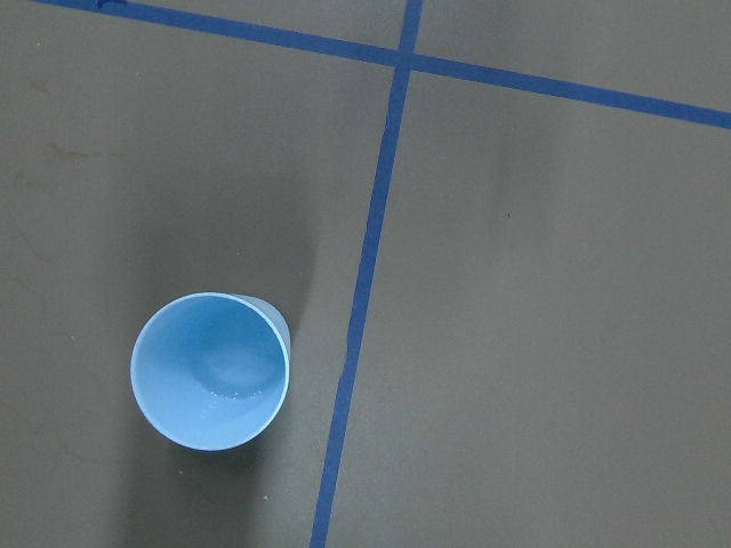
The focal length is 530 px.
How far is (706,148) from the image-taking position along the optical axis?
343 millimetres

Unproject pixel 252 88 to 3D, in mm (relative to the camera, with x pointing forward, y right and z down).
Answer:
(332, -71, -116)

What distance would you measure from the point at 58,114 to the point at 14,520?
26.4 cm

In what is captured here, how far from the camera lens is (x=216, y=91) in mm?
332

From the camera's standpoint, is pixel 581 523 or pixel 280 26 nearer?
pixel 280 26

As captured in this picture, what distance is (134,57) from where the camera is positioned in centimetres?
32.9

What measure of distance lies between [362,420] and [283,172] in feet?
0.55

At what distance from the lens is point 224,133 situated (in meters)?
0.33

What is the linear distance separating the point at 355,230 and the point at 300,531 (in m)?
0.20

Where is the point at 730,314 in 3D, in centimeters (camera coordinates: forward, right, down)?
(34.9, 24.3, 2.8)

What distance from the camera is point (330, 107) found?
0.33 meters

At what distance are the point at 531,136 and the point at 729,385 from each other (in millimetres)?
214

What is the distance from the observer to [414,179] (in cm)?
33.8

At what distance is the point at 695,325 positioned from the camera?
0.35 metres

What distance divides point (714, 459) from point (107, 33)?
48.3 centimetres

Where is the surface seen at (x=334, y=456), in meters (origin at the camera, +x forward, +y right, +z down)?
(0.346, -0.021, 0.121)

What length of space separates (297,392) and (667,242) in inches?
10.30

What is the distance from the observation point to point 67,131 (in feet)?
1.08

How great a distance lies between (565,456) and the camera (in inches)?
13.81
